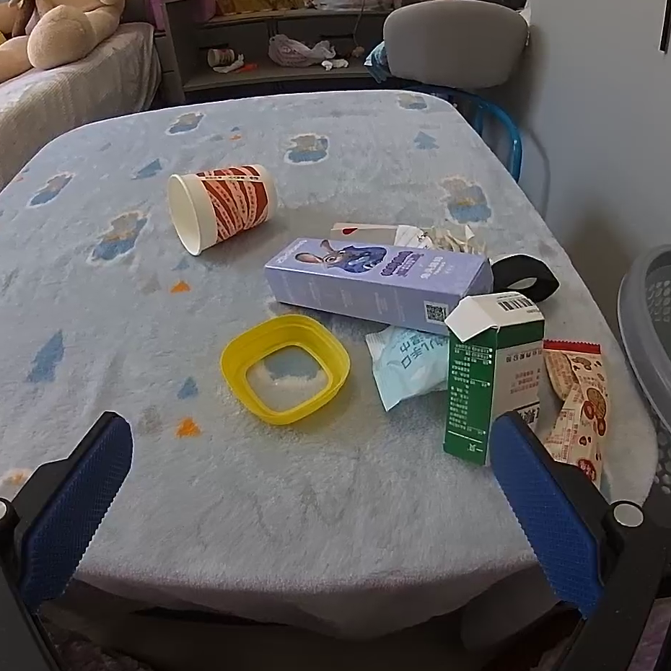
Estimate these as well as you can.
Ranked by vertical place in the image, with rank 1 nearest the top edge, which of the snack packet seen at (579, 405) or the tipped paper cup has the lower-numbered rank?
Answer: the tipped paper cup
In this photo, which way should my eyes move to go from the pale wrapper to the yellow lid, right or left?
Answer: left
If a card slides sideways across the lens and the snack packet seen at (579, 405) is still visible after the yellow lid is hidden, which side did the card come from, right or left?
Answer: left
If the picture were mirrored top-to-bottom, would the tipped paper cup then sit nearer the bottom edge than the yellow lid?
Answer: yes
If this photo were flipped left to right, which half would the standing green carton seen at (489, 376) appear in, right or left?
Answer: left
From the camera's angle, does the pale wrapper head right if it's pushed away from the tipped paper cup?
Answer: yes
